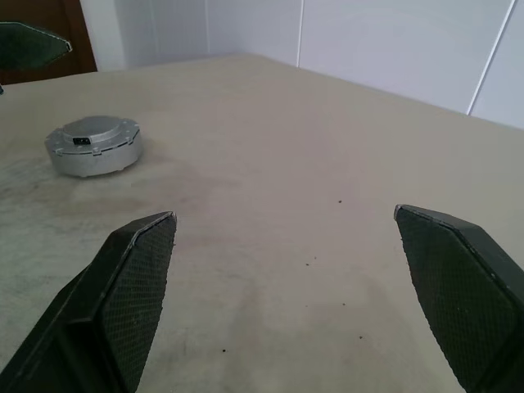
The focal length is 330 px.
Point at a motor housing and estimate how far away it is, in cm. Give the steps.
Pixel: (91, 160)
Edges: (49, 156), (140, 135)
Span in the image = sqrt((140 - 49)^2 + (156 - 135)^2) = 93 px
Actual span: about 8.8 cm
Distance = focal length * actual span / span in the image = 330 * 8.8 / 93 = 31.2 cm
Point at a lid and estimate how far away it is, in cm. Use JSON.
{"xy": [92, 130], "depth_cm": 32.2}
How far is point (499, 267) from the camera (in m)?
0.064
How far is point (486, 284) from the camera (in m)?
0.064
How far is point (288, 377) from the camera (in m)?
0.170
